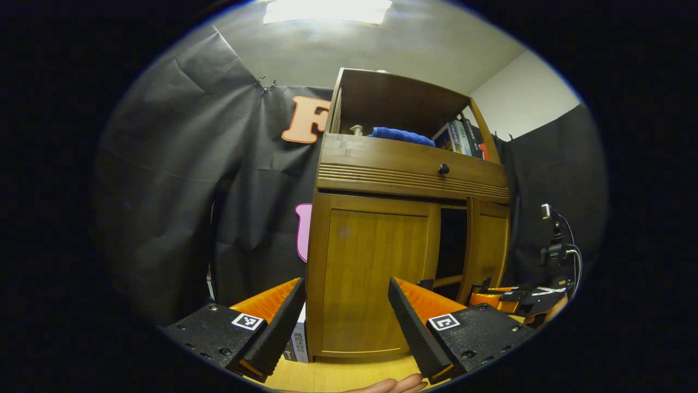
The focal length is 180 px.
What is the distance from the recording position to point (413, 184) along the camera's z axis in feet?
1.115

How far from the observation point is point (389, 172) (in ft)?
1.127

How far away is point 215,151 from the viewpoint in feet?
1.548

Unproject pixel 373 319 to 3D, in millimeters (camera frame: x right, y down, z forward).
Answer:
(55, 291, 286)

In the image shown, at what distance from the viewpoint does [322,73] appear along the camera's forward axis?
37.69 inches

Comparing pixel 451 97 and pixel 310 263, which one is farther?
pixel 451 97

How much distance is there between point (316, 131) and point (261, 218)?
1.645 ft

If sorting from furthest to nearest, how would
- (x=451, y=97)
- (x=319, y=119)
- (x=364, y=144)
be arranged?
1. (x=319, y=119)
2. (x=451, y=97)
3. (x=364, y=144)

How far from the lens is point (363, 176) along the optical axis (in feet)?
1.111

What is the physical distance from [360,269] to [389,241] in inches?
3.27

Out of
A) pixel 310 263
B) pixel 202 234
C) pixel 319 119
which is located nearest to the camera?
pixel 310 263

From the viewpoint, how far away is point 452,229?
35.4 centimetres

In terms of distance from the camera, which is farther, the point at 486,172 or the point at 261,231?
the point at 261,231

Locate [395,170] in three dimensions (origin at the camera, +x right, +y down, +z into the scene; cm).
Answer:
(9.7, -6.7, 34.6)

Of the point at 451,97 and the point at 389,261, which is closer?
the point at 389,261

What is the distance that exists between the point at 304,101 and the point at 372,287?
3.117 ft

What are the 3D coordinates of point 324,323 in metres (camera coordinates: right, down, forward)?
(-0.051, 0.297, 0.276)

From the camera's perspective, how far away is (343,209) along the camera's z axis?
0.327m

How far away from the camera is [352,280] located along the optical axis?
11.92 inches

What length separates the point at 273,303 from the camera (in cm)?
9.3

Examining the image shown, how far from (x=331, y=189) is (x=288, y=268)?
496mm

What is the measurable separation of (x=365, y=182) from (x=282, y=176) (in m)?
0.469

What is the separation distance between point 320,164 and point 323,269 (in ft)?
0.760
